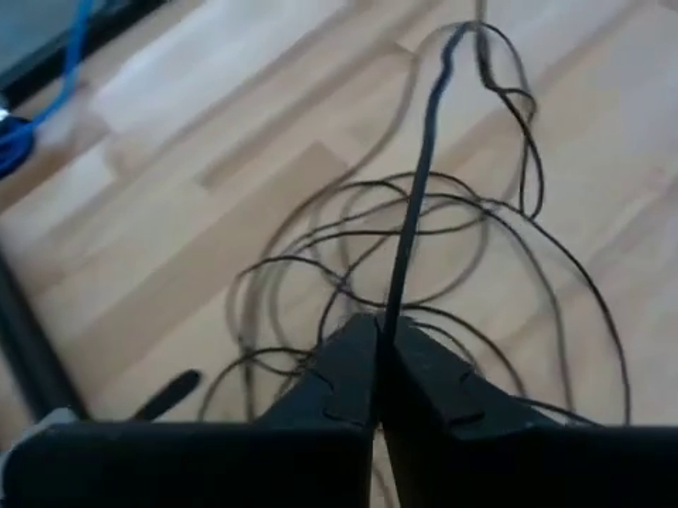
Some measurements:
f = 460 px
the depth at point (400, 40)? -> Approx. 35.5 cm.
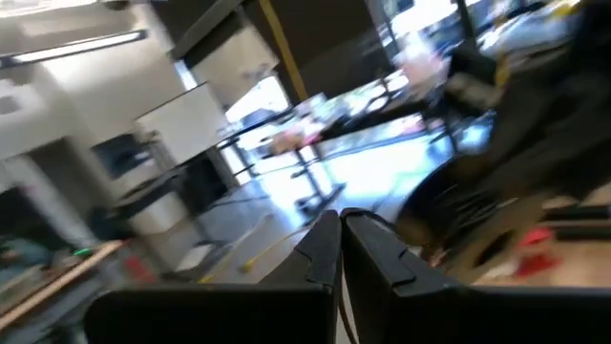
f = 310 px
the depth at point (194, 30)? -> Approx. 413.2 cm.
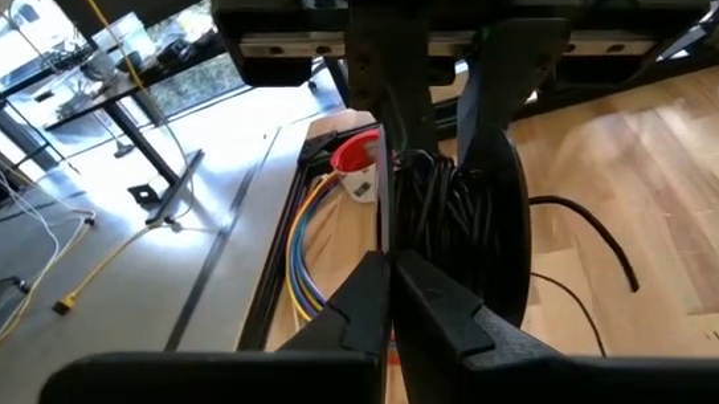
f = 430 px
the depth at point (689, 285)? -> Approx. 32.8 cm.
